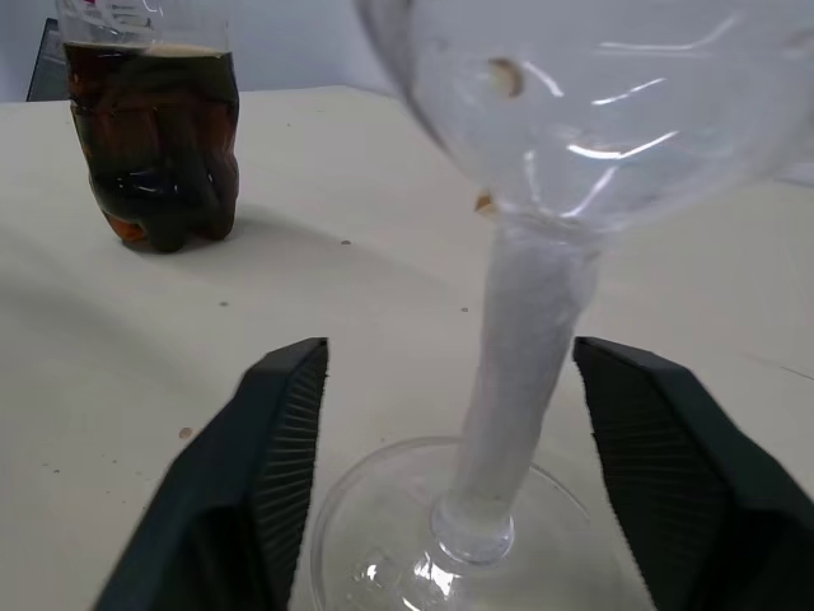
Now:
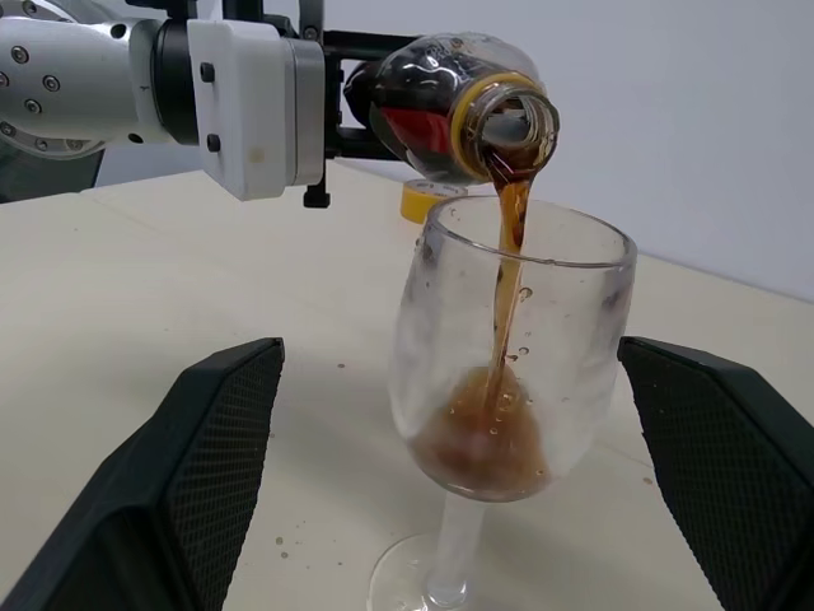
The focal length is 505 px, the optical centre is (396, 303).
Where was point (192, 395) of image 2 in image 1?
on the gripper
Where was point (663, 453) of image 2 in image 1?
on the gripper
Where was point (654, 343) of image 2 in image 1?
on the gripper
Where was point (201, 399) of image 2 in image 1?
on the gripper
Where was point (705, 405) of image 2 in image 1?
on the gripper
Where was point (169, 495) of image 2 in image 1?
on the gripper
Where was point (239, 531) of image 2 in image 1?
on the gripper
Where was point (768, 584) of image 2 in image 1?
on the gripper
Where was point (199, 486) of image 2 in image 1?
on the gripper
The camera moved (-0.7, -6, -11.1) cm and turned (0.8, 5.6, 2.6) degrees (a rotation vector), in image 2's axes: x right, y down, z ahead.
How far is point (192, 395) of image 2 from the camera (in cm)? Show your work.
Same point in image 1: it moves with the camera, so can't triangulate
Depth: about 7.1 cm
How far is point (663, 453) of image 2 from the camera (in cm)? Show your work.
Same point in image 1: it moves with the camera, so can't triangulate
Depth: about 8.7 cm
